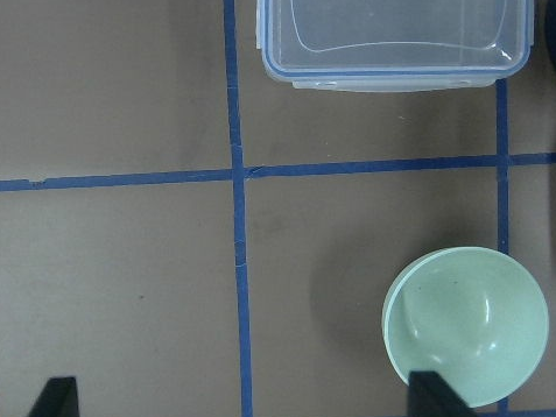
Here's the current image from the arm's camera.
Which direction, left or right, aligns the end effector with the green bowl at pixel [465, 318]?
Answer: Right.
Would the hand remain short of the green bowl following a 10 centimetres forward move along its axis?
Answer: Yep.
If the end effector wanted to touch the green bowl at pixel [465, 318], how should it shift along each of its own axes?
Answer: Right: 22.6 centimetres / down: 9.0 centimetres / forward: 32.4 centimetres.
